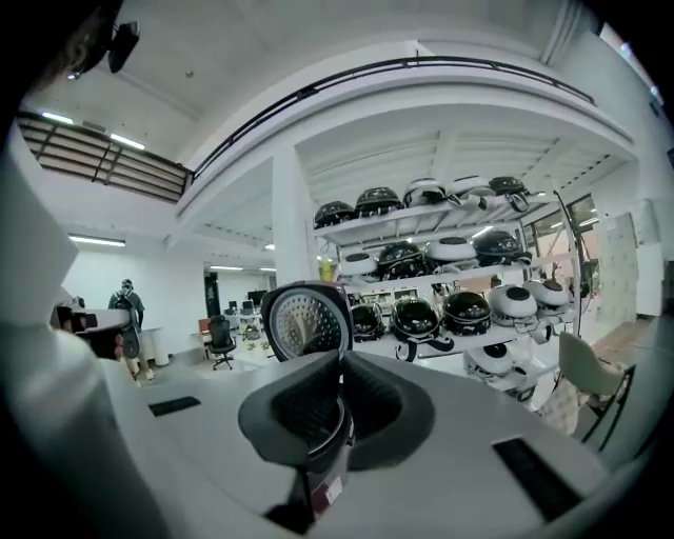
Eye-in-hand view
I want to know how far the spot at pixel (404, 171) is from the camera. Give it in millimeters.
It's roughly 1937 millimeters from the lens.
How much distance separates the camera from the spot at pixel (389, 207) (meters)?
Somewhere near 0.920 meters.
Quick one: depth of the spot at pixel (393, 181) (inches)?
About 86.1 inches from the camera.
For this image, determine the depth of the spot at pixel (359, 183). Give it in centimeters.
About 220.4 centimeters from the camera.
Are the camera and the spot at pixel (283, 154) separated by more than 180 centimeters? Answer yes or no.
no
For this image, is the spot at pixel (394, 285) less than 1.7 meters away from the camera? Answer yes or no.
yes
